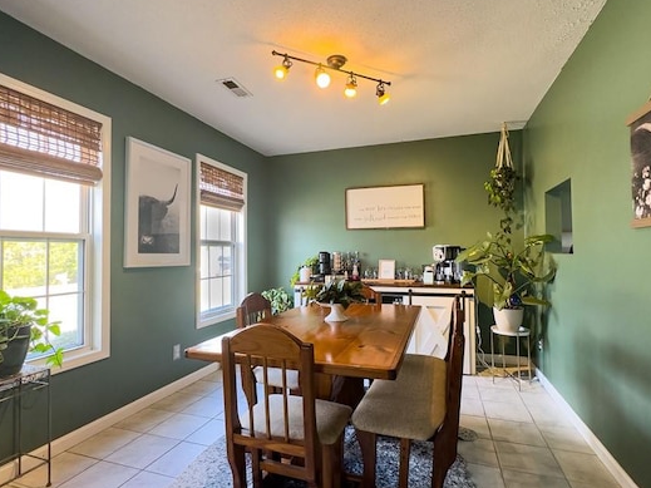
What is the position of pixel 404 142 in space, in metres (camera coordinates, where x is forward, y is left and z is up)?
(4.32, -0.97, 1.25)

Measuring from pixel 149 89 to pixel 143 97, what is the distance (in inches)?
3.3

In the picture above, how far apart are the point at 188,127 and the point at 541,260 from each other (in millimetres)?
3555

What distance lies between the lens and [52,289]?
7.46ft

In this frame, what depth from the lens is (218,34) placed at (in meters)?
2.14

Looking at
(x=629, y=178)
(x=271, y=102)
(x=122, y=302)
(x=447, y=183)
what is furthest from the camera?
(x=447, y=183)

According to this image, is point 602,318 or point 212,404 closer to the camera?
point 602,318

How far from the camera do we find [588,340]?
2.31 metres

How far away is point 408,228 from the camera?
4.32 m

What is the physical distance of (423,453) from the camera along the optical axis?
2.16 meters

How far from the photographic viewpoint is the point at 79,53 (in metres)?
2.35

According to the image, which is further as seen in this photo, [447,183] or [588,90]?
[447,183]

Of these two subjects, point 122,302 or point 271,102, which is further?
point 271,102

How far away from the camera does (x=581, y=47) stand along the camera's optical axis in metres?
2.27

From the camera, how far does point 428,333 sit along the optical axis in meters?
3.65

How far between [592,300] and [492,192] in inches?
70.4

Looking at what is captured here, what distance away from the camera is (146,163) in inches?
113

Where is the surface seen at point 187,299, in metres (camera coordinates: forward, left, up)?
(3.35, 1.31, -0.52)

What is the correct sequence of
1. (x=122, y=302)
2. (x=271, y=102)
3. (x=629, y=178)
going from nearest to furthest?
(x=629, y=178), (x=122, y=302), (x=271, y=102)

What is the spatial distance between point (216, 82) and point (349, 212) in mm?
2292

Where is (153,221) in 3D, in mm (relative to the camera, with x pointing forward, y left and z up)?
(2942, 1440, 192)

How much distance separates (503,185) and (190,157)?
3223mm

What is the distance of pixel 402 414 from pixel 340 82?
238cm
